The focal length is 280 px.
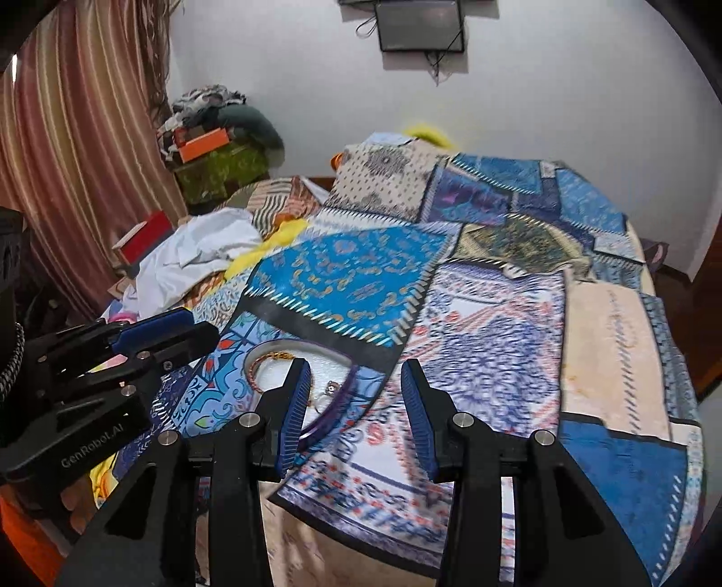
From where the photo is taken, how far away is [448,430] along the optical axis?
0.242 feet

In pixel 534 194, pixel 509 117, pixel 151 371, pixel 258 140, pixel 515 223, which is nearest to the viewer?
pixel 151 371

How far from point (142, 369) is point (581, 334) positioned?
347 millimetres

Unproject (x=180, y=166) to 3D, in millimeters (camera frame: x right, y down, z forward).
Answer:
(-1012, -785, 1290)

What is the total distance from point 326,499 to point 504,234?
0.446m

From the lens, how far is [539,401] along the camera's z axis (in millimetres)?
171

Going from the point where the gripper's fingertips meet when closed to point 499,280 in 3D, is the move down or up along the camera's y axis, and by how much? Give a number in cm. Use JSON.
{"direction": "up", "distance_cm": 5.9}

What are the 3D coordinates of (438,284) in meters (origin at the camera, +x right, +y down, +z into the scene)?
(0.102, -0.017, 0.317)

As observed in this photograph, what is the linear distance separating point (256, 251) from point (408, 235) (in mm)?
297

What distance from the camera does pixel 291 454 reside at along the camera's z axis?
74mm

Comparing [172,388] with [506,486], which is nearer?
[506,486]

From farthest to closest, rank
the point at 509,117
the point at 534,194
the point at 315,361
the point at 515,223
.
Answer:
1. the point at 509,117
2. the point at 534,194
3. the point at 515,223
4. the point at 315,361

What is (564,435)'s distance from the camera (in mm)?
142

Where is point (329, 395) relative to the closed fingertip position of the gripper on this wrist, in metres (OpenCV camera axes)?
(-0.019, 0.041, 0.085)

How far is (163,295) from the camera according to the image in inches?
24.60

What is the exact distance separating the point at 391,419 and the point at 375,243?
0.285 metres

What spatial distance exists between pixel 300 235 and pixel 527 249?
17.51 inches

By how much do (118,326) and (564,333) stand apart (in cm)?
36.0

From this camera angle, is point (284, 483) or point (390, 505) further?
point (284, 483)

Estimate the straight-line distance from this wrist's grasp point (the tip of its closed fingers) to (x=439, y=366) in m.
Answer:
0.118

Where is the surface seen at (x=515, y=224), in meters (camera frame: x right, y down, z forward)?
(0.286, -0.131, 0.416)

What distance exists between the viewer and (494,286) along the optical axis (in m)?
0.298

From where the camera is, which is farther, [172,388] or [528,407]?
[172,388]

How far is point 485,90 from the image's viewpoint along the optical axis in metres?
0.933

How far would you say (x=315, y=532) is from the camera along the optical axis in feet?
0.396

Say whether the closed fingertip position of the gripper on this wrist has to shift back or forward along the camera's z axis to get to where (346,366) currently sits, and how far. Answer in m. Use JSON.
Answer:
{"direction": "forward", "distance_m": 0.102}

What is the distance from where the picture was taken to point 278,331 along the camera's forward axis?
12.02 inches
